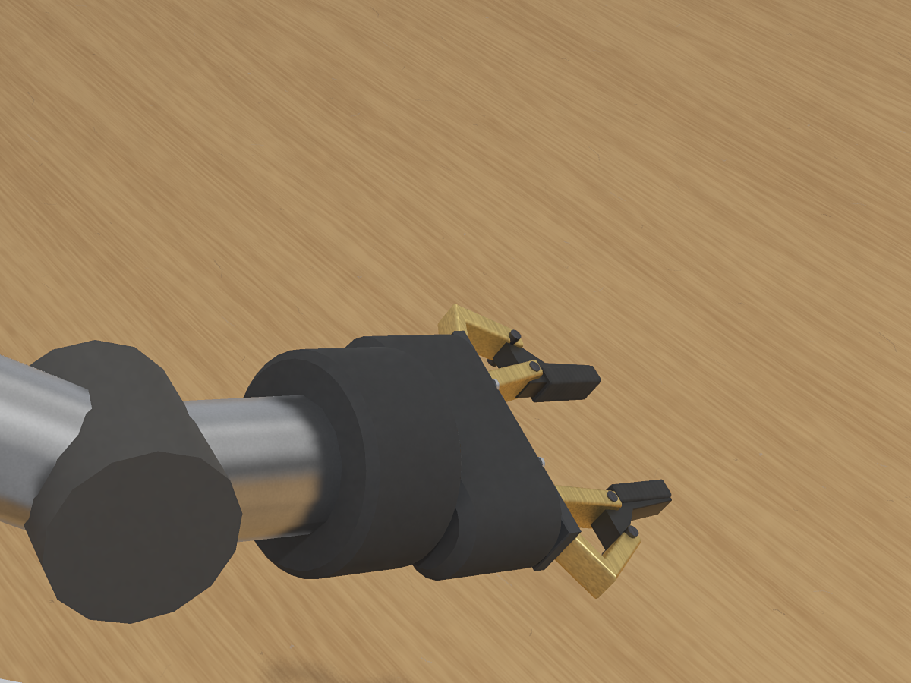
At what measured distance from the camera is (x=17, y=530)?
4.119ft

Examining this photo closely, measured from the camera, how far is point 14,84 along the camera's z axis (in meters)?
1.79

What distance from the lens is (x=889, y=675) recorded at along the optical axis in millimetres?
1146

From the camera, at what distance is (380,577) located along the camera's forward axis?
1.22 m

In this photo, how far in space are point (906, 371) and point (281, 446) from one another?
33.85 inches

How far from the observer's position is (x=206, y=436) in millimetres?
611

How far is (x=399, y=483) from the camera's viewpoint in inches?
25.23

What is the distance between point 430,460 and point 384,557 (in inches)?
1.38

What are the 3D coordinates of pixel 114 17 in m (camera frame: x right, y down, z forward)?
(-0.317, -0.301, 1.917)

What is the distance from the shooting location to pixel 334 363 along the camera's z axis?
0.65 meters

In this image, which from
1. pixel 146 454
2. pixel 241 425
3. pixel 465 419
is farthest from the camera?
pixel 465 419

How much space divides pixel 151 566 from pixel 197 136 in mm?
1147

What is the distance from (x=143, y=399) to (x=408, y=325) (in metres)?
0.86

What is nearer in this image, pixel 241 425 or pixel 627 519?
pixel 241 425

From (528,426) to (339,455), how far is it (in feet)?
2.34

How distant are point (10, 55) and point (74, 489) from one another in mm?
1343

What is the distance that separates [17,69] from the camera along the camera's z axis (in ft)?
5.97

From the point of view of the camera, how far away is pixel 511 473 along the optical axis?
0.69 m

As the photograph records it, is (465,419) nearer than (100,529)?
No

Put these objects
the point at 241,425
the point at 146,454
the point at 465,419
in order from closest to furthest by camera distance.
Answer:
the point at 146,454, the point at 241,425, the point at 465,419

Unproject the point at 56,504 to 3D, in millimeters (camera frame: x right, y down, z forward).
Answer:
(-110, 45, 571)

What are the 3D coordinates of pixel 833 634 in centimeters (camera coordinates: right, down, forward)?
(21.5, 16.7, 117.6)

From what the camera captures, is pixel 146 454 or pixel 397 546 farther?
pixel 397 546
